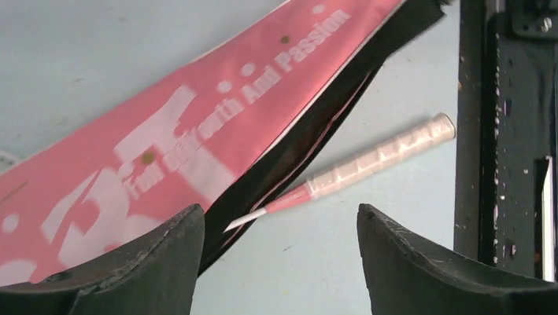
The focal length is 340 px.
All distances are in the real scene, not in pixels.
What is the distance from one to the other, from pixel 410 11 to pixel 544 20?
0.33 metres

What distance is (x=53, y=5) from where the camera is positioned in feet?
1.38

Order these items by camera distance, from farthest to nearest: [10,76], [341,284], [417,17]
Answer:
[10,76] → [341,284] → [417,17]

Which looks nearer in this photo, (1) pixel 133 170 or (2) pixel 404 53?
(1) pixel 133 170

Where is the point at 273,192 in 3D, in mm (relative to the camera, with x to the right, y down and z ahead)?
(-5, 36, 342)

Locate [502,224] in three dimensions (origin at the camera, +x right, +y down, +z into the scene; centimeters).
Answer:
(23.1, 6.9, 34.0)

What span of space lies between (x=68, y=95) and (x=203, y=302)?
280mm

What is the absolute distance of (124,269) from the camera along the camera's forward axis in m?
0.08

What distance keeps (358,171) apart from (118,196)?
252mm

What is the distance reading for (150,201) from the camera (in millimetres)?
341

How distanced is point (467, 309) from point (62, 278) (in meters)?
0.08

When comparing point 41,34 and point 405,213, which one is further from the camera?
point 41,34

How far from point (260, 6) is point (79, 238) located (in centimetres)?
32.5

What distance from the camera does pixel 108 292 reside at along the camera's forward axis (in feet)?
0.22

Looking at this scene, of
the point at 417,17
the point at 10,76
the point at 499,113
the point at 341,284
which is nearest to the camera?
the point at 417,17

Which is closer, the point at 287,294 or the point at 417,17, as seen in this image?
the point at 417,17

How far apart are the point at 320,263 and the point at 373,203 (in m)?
0.08

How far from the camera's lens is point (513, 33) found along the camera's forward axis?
378mm

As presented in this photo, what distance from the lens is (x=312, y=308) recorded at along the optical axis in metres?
0.33

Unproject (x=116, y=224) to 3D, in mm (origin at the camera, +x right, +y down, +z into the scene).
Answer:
(-166, 69, 345)

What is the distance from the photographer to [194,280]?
12.8 centimetres

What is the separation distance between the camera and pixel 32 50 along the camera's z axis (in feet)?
1.34

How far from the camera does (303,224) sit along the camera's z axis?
350 millimetres
